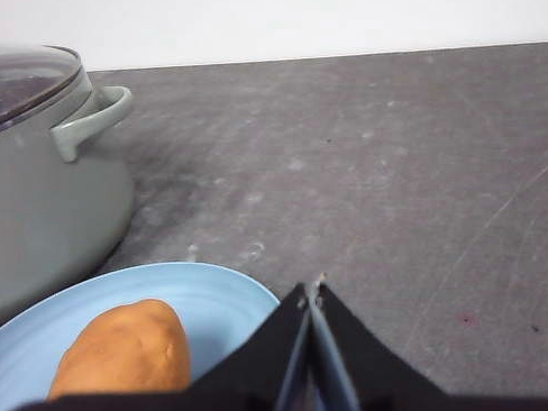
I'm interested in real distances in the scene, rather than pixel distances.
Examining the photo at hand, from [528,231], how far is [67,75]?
1.107 feet

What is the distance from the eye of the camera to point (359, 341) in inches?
3.80

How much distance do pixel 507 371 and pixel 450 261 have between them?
90 millimetres

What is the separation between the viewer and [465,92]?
0.562 m

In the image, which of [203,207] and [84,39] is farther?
[84,39]

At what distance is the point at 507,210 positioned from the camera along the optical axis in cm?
36.8

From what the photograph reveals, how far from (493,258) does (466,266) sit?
0.019 m

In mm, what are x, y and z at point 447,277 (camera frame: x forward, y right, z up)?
(322, 112, -47)

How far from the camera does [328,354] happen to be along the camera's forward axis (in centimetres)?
9.8

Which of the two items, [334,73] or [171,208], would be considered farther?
[334,73]

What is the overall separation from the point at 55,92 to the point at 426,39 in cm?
54.2

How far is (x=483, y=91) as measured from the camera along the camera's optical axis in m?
0.556

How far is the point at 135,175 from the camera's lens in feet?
1.731

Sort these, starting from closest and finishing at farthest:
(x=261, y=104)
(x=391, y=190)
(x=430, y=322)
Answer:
(x=430, y=322)
(x=391, y=190)
(x=261, y=104)

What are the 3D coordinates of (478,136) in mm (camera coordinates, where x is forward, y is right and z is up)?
(471, 196, 66)

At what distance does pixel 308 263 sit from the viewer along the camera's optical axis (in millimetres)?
361

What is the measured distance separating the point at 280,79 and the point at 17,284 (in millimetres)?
476

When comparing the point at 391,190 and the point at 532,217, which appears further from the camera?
the point at 391,190

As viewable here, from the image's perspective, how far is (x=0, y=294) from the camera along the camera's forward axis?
12.78 inches

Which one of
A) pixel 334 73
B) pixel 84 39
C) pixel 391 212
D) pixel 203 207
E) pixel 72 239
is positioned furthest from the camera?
pixel 84 39

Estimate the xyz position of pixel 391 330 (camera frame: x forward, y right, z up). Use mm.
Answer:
(294, 69, -74)

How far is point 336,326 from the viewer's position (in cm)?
10.3

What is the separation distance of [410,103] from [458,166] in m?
0.155
